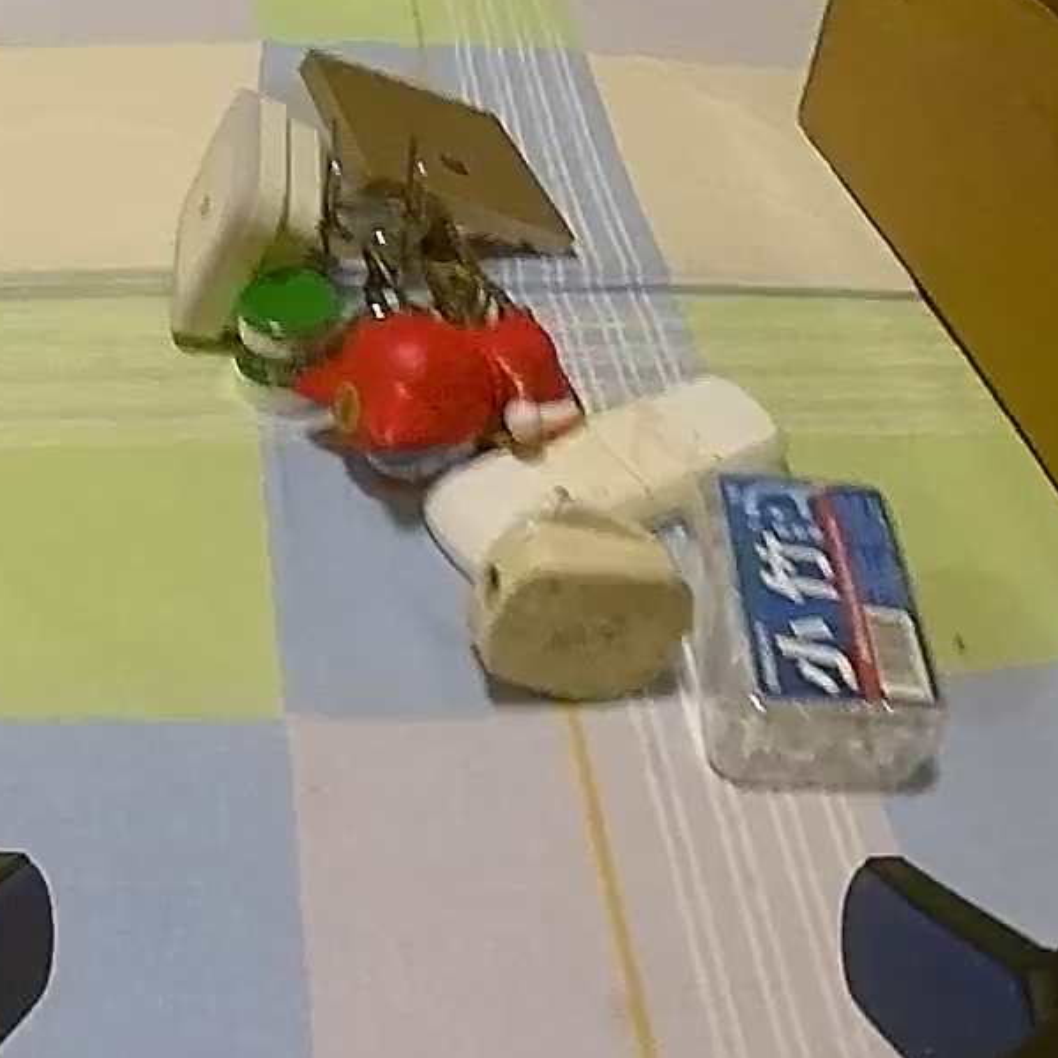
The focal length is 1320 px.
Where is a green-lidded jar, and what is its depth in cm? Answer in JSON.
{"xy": [292, 315], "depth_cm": 37.4}
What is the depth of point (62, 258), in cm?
42.7
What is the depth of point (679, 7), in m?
0.618
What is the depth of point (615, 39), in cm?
58.1
